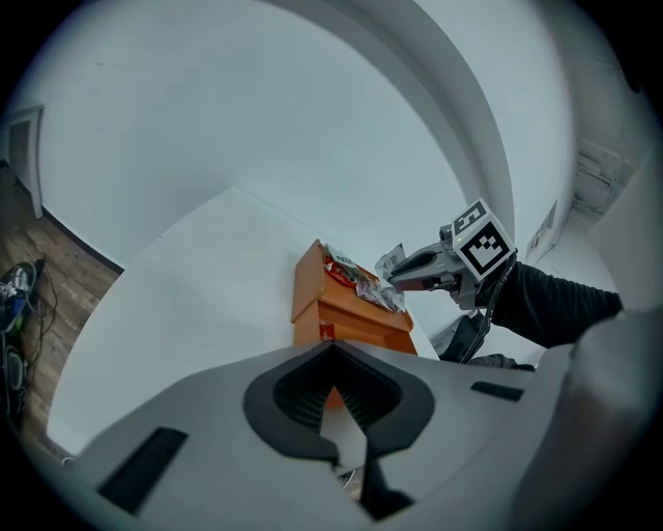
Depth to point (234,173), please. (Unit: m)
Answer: Roughly 0.395 m
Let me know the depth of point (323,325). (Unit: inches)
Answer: Roughly 9.6 in
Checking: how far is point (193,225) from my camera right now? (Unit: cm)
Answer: Roughly 21.5 cm
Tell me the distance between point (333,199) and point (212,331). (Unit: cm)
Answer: Roughly 50.0 cm
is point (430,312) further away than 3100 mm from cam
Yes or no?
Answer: No
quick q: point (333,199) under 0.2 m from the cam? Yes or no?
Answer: No
